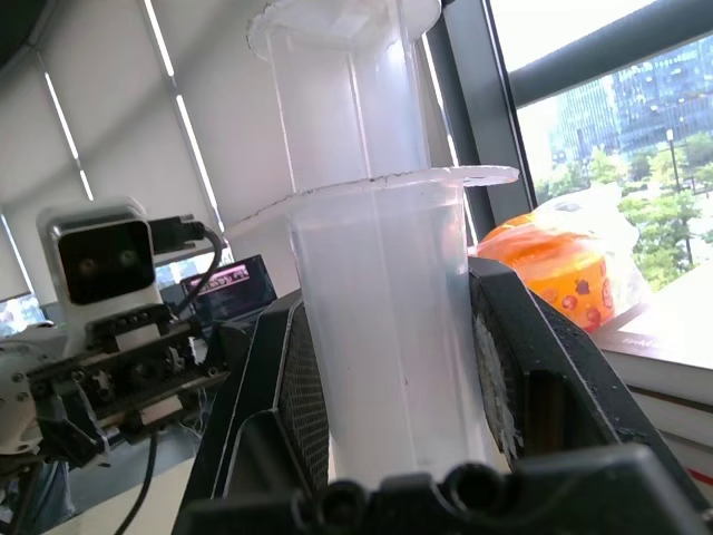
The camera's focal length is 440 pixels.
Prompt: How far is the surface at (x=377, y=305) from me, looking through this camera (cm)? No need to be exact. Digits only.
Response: 8

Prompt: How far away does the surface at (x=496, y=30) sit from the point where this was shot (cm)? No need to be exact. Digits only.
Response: 103

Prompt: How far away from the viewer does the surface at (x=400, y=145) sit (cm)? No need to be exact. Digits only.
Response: 8

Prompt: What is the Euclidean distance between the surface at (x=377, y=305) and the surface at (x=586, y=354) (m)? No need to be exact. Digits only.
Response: 0.03

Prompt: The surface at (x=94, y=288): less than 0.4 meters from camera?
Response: Yes.

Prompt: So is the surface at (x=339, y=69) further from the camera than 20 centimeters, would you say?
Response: No.

